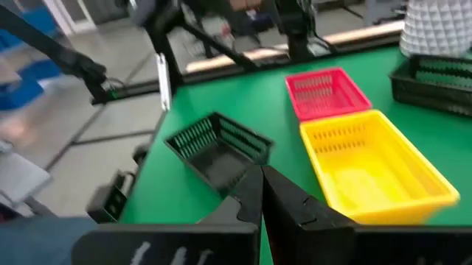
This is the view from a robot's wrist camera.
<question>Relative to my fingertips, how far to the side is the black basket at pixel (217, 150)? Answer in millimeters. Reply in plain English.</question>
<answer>Lining my fingers up with the black basket at pixel (217, 150) takes a sideways move of 46 mm left.</answer>
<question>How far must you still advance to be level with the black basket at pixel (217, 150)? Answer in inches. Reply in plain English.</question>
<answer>Along the tool axis, the black basket at pixel (217, 150) sits beyond the tool tip by 11.5 in.</answer>
